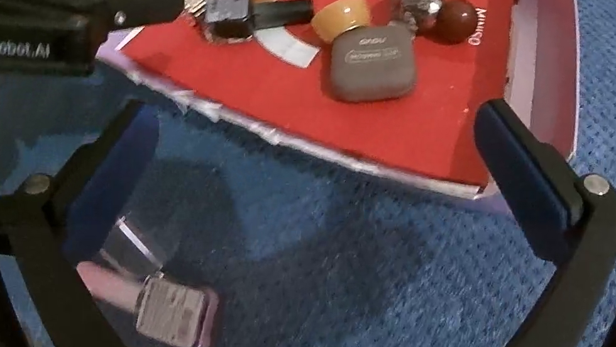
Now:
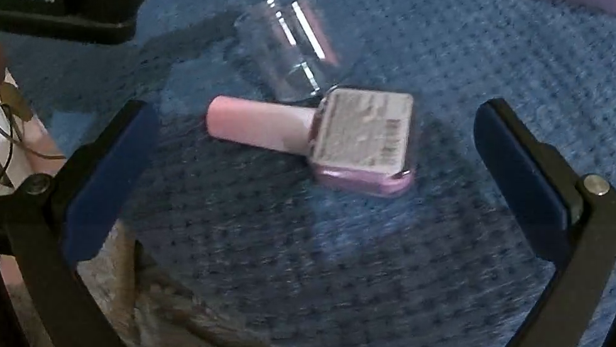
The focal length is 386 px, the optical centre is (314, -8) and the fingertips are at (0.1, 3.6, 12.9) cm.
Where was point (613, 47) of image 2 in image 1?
[429, 242]
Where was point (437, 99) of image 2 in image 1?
[240, 284]
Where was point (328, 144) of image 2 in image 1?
[145, 318]
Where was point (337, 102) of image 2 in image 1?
[152, 288]
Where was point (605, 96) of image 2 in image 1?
[403, 294]
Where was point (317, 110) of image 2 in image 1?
[141, 288]
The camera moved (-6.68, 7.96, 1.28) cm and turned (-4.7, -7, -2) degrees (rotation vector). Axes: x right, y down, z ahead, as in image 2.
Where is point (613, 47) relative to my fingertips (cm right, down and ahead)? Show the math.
Same point in image 1: (429, 242)
Lens distortion: too large to triangulate
Depth ≈ 13.3 cm
Right of the camera ≈ 13.4 cm
Down from the camera ≈ 2.5 cm
Offset = (right, down, depth) - fingertips = (13.4, 2.5, 13.3) - (0.1, 3.6, 12.9) = (13.3, -1.1, 0.4) cm
Would the fingertips close on that exact spot? no
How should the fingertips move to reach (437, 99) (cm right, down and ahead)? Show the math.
Same point in image 1: (240, 284)
Lens distortion: too large to triangulate
Depth ≈ 13.9 cm
Right of the camera ≈ 4.7 cm
Down from the camera ≈ 4.1 cm
Offset = (right, down, depth) - fingertips = (4.7, 4.1, 13.9) - (0.1, 3.6, 12.9) = (4.6, 0.5, 1.0) cm
Would the fingertips close on that exact spot? maybe
